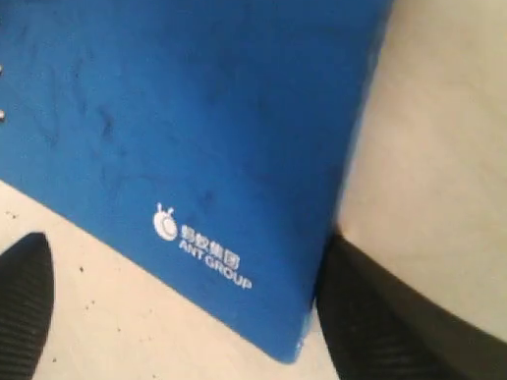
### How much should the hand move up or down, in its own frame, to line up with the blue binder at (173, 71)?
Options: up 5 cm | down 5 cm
up 5 cm

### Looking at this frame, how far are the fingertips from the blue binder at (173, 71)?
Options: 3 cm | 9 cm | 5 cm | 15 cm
5 cm

